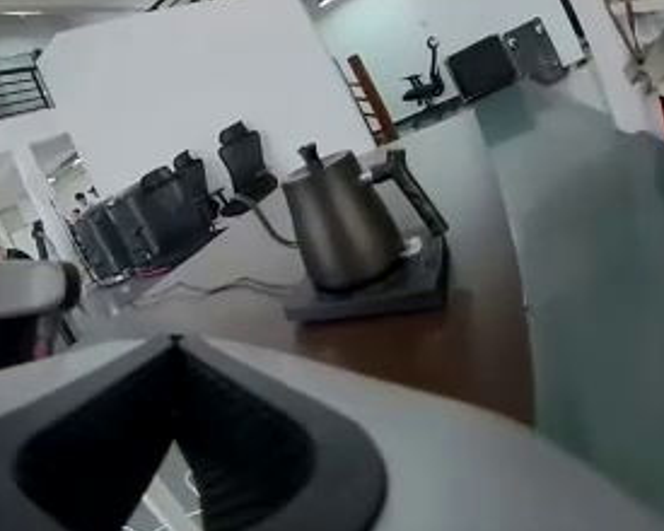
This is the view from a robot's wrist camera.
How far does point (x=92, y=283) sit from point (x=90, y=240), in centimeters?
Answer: 70.1
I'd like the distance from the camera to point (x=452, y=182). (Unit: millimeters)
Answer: 731
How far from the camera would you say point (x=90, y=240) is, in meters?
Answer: 3.854
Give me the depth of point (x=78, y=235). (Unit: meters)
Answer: 3.899
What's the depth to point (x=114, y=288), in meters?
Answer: 3.854
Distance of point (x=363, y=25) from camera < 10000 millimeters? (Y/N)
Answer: Y
